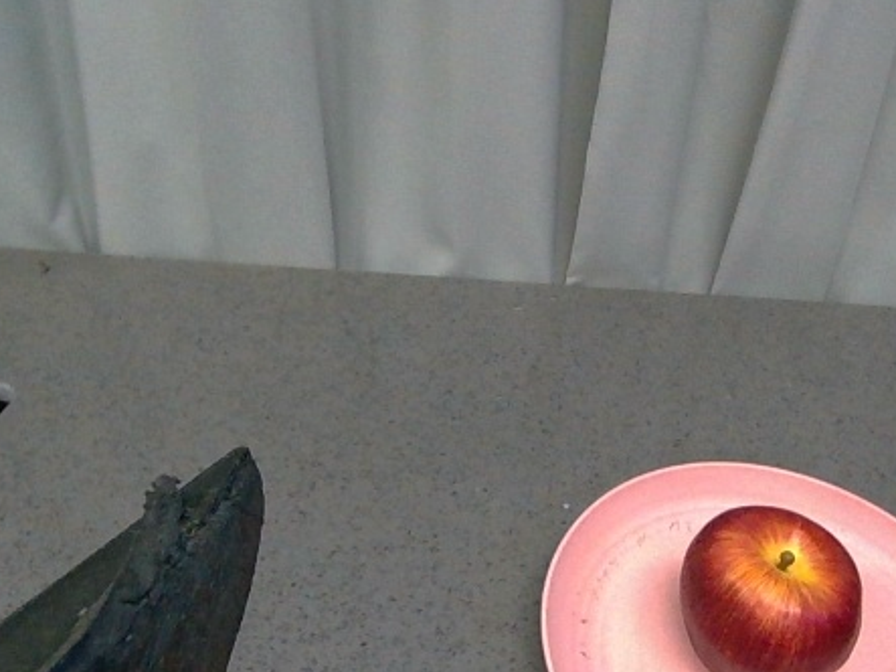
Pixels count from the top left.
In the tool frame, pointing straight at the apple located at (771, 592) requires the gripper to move down.
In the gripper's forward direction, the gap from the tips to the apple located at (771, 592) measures 16.4 cm.
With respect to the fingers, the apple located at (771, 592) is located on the right.
